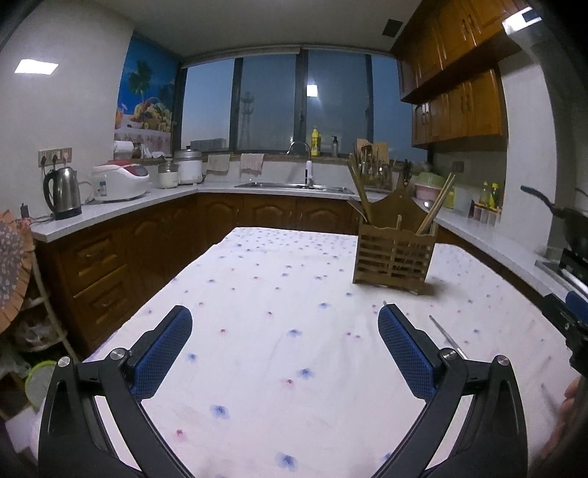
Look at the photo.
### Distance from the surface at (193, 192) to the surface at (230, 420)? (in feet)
4.9 ft

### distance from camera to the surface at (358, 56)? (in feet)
5.2 ft

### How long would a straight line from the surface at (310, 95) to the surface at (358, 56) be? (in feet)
2.3 ft

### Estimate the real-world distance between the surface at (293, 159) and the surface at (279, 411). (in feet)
6.2 ft

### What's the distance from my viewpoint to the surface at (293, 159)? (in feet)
6.0 ft

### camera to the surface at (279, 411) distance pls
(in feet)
0.5 ft

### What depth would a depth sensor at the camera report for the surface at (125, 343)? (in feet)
0.7 ft

